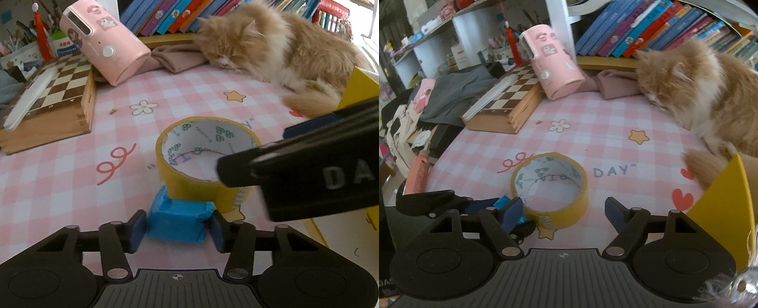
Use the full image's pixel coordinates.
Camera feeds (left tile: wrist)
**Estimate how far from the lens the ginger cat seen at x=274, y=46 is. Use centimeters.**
32.1 centimeters.

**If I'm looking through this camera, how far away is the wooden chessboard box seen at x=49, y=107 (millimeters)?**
202 millimeters.

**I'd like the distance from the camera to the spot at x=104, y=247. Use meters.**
0.071 meters.

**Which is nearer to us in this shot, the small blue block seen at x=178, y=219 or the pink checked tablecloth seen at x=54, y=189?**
The small blue block.

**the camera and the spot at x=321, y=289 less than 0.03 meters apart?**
Nope.

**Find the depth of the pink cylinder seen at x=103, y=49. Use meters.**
0.254 meters.

